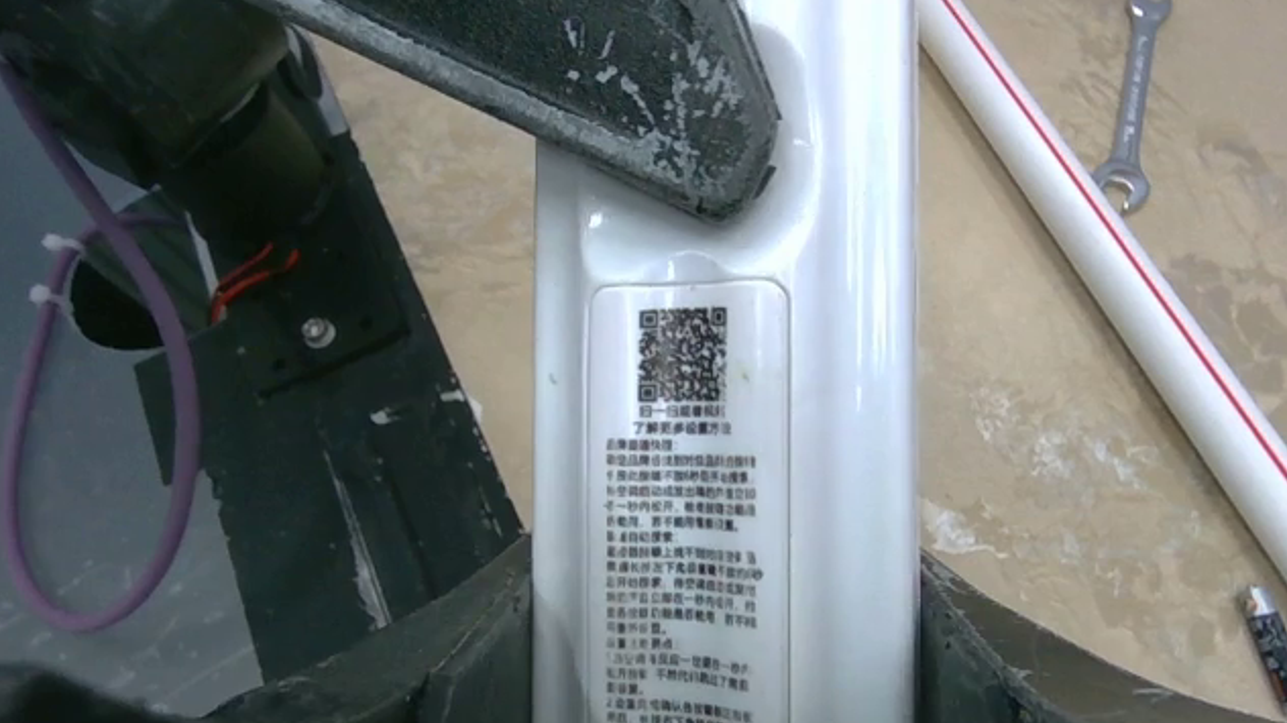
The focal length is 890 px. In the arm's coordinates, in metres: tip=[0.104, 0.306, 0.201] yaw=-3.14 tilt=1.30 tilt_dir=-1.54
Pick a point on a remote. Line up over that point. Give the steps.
Remote: at (852, 400)
Going straight down, the gripper lands at: (721, 547)
Error right in the picture ≈ 0.021 m
Error up in the picture ≈ 0.000 m
Picture right, in the arm's axes = (cos(yaw), sin(yaw)) = (cos(-3.14), sin(-3.14)) = (-1.000, -0.002)
Picture up, in the arm's axes = (-sin(yaw), cos(yaw)) = (0.002, -1.000)
Move = error right * picture right + error up * picture up = 0.021 * (-1.000, -0.002) + 0.000 * (0.002, -1.000) = (-0.021, 0.000) m
Goal = tip + move = (0.104, 0.306) + (-0.021, 0.000) = (0.083, 0.306) m
Distance to move = sqrt((-0.021)^2 + 0.000^2) = 0.021 m
Lined up before the move (within 0.02 m)? 0.021 >= 0.02, so no
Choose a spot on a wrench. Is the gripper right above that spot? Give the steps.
Wrench: at (1135, 94)
Going straight down, the gripper lands at: (721, 547)
Error right in the picture ≈ 0.170 m
Error up in the picture ≈ 0.263 m
Picture right, in the arm's axes = (cos(yaw), sin(yaw)) = (cos(-3.14), sin(-3.14)) = (-1.000, -0.002)
Picture up, in the arm's axes = (-sin(yaw), cos(yaw)) = (0.002, -1.000)
Move = error right * picture right + error up * picture up = 0.170 * (-1.000, -0.002) + 0.263 * (0.002, -1.000) = (-0.169, -0.263) m
Goal = tip + move = (0.104, 0.306) + (-0.169, -0.263) = (-0.065, 0.043) m
Distance to move = sqrt((-0.169)^2 + (-0.263)^2) = 0.313 m
Lined up (within 0.02 m)? 0.313 >= 0.02, so no
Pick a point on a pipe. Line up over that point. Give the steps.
Pipe: at (1157, 312)
Going straight down, the gripper lands at: (721, 547)
Error right in the picture ≈ 0.146 m
Error up in the picture ≈ 0.134 m
Picture right, in the arm's axes = (cos(yaw), sin(yaw)) = (cos(-3.14), sin(-3.14)) = (-1.000, -0.002)
Picture up, in the arm's axes = (-sin(yaw), cos(yaw)) = (0.002, -1.000)
Move = error right * picture right + error up * picture up = 0.146 * (-1.000, -0.002) + 0.134 * (0.002, -1.000) = (-0.146, -0.134) m
Goal = tip + move = (0.104, 0.306) + (-0.146, -0.134) = (-0.042, 0.172) m
Distance to move = sqrt((-0.146)^2 + (-0.134)^2) = 0.198 m
Lined up before the move (within 0.02 m)? 0.198 >= 0.02, so no
